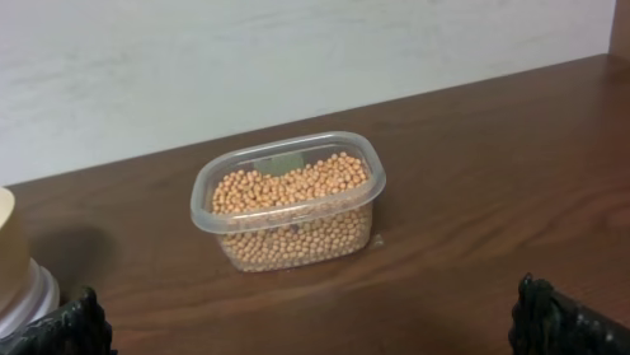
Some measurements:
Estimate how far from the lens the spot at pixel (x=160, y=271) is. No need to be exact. That's 38 cm.
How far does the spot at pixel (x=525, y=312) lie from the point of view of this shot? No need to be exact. Somewhere near 9 cm.
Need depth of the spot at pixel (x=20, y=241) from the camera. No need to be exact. About 32 cm.
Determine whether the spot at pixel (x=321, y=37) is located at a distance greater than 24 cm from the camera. yes
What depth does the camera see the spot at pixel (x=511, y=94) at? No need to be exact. Around 58 cm.
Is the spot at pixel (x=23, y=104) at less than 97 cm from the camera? yes
